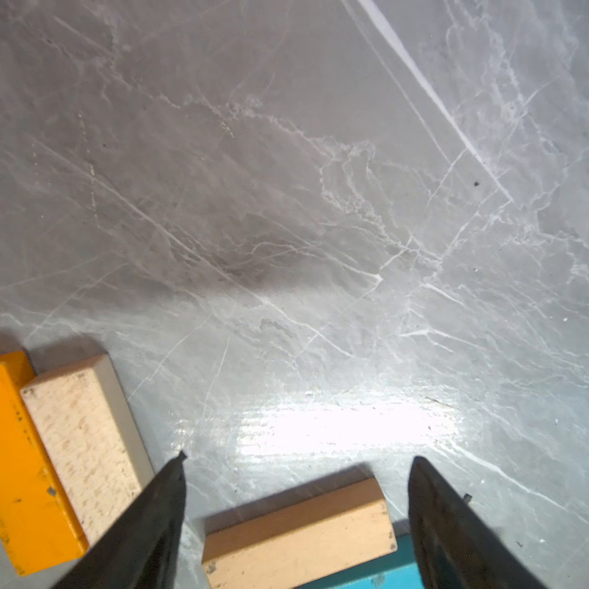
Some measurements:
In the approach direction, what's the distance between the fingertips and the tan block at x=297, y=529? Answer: 1.0 inches in the pointing direction.
